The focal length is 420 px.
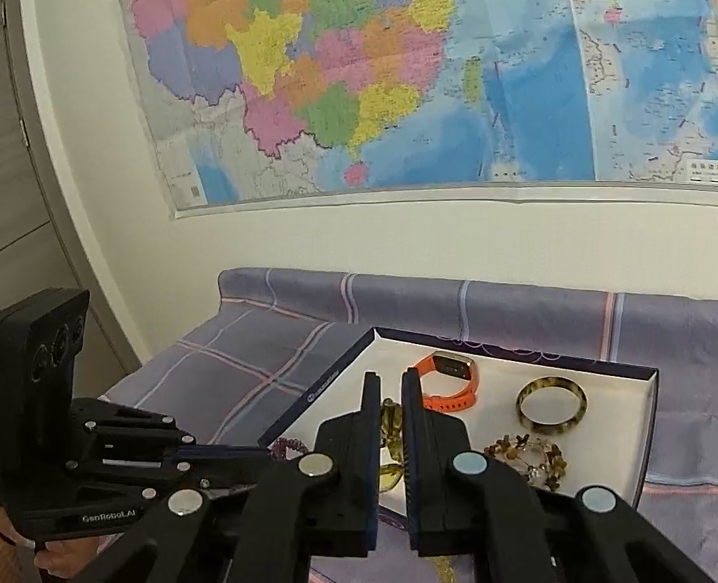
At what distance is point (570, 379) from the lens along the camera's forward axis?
1.074 feet

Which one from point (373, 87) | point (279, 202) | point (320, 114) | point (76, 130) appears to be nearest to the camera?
point (373, 87)

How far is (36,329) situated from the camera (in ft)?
0.465

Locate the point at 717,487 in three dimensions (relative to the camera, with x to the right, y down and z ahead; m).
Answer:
(0.249, 0.142, 0.186)

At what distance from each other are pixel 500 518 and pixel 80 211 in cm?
159.8

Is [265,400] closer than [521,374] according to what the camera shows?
No

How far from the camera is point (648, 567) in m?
0.043

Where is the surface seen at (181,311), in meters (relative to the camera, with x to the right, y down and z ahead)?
(-0.484, 0.057, 1.060)

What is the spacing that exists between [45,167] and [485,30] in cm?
147.8

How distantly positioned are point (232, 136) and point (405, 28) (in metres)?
0.337

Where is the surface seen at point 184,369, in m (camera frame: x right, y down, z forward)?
(-0.243, 0.108, 0.537)

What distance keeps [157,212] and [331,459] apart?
94.2 cm

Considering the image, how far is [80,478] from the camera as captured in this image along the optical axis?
15.3 centimetres

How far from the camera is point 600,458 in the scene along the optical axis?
10.21 inches

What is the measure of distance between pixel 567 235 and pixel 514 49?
187 millimetres

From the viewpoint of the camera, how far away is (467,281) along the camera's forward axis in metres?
0.465

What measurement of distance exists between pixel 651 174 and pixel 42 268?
64.70 inches

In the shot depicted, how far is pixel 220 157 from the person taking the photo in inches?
24.99

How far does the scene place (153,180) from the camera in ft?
2.690

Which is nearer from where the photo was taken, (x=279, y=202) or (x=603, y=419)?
(x=603, y=419)

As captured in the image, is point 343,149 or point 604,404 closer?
point 604,404

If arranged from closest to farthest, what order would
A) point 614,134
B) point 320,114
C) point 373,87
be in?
1. point 614,134
2. point 373,87
3. point 320,114

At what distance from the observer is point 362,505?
0.227 ft
